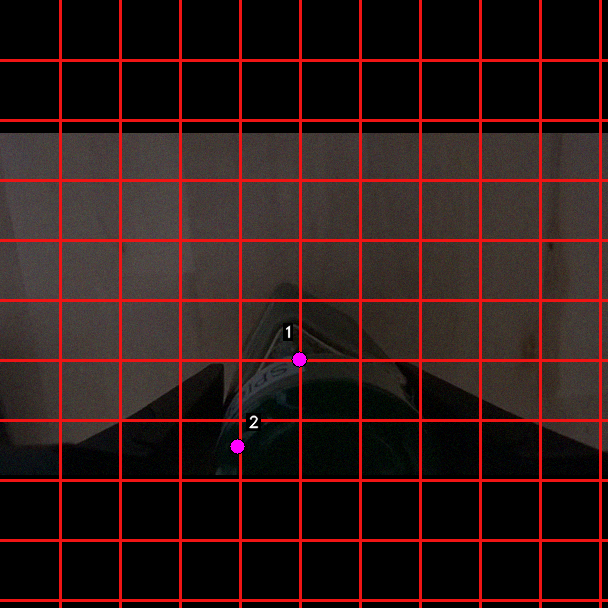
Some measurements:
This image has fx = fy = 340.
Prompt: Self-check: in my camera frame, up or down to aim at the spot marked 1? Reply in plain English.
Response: Head up to aim at the spot marked 1.

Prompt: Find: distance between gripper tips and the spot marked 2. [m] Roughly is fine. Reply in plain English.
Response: Looks like 0.05 m.

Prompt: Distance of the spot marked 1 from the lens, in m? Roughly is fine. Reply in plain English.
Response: It's 0.07 m away.

